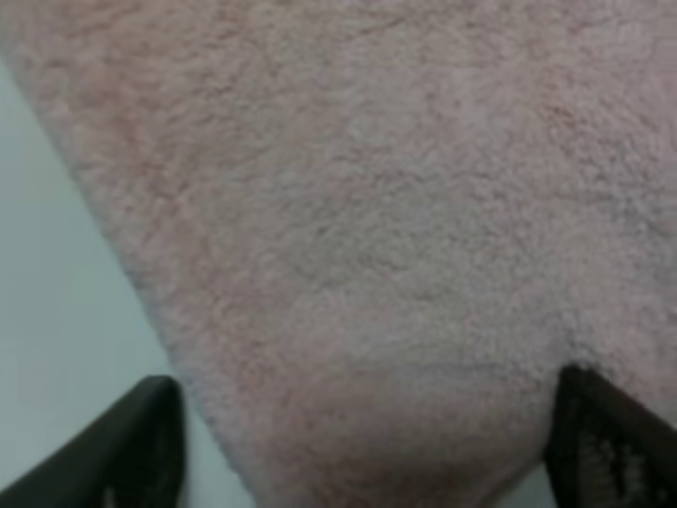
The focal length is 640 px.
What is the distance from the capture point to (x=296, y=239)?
0.318 ft

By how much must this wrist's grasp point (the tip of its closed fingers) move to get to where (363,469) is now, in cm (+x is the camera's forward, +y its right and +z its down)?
(-1.4, 0.0, 0.4)

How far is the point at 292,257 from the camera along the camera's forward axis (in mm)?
98

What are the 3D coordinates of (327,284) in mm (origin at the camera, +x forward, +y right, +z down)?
(99, -1, 4)

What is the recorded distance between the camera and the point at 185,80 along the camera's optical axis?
3.61 inches

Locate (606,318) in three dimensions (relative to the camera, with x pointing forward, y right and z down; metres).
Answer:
(0.101, 0.042, 0.009)

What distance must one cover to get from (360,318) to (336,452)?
23 mm

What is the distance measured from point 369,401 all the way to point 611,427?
3.6cm

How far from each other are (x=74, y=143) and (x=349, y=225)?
0.138 feet

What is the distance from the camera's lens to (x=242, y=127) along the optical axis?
3.67 inches

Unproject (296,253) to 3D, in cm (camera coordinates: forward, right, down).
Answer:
(9.8, -0.6, -0.1)

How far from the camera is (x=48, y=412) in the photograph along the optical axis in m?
0.11

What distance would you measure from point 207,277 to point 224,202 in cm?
1.2

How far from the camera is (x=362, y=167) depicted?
9.5 cm

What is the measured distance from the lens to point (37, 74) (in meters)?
0.09

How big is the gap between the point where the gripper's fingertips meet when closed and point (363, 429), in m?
0.02

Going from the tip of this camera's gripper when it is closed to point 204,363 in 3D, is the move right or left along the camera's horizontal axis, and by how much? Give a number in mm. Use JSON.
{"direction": "left", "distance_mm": 26}

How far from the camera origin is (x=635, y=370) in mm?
103

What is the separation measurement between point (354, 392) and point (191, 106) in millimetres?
50

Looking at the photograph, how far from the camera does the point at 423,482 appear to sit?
0.353 feet
